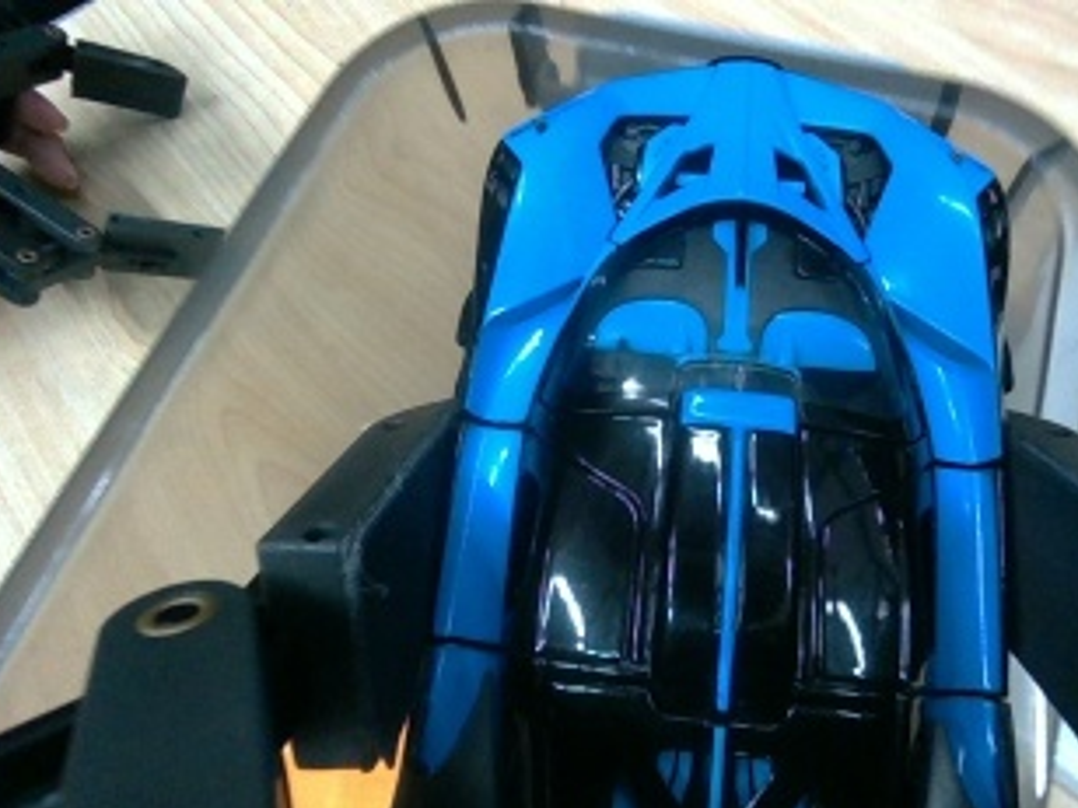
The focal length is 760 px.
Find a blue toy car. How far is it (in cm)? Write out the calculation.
Location: (715, 655)
Edge pixels: (456, 447), (999, 447)
Span in the image = 999 − 456 = 543 px
Real span ≈ 5.8 cm
Distance = focal length × real span / span in the image = 760 × 5.8 / 543 = 8.1 cm
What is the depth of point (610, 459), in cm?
8.3
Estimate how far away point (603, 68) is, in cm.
17.6
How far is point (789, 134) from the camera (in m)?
0.088
